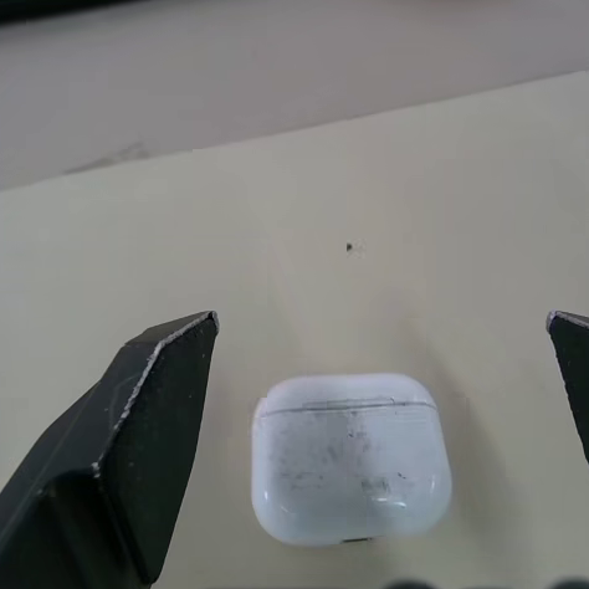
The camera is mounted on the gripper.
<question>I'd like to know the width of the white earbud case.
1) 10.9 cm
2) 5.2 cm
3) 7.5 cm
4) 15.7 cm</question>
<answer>2) 5.2 cm</answer>
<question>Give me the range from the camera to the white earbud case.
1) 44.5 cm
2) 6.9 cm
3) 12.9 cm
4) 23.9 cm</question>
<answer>3) 12.9 cm</answer>
